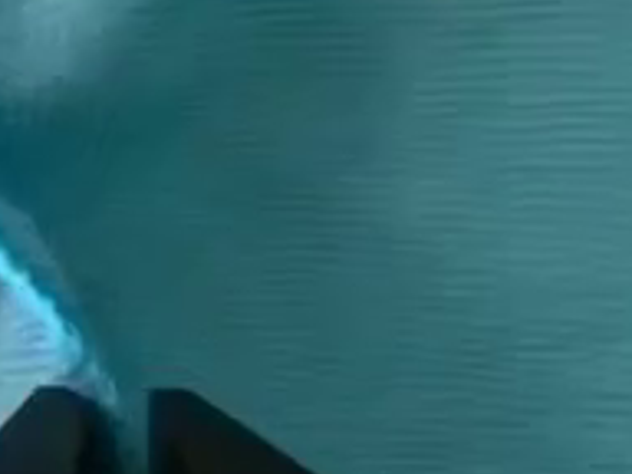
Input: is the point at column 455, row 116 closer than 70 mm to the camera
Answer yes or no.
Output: No.
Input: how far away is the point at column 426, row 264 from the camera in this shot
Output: 126 mm.
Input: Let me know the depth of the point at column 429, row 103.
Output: 125 mm.
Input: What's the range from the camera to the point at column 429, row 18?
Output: 124 mm.
